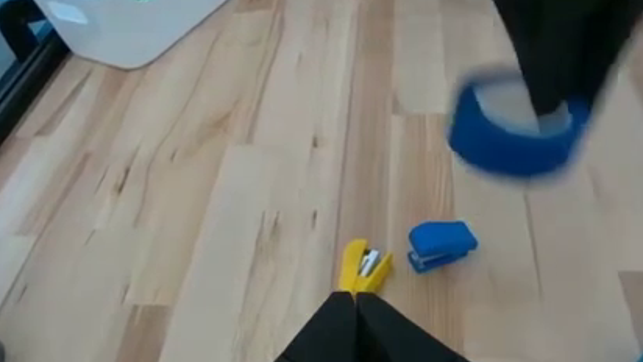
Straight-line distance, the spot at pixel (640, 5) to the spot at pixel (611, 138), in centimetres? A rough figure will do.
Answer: Somewhere around 17 cm.
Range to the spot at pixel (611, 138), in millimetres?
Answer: Depth: 362 mm.
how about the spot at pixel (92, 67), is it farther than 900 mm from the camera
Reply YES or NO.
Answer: NO
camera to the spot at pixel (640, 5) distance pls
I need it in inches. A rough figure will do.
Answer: It's 8 in away.
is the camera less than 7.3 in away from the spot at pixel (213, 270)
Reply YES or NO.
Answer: NO
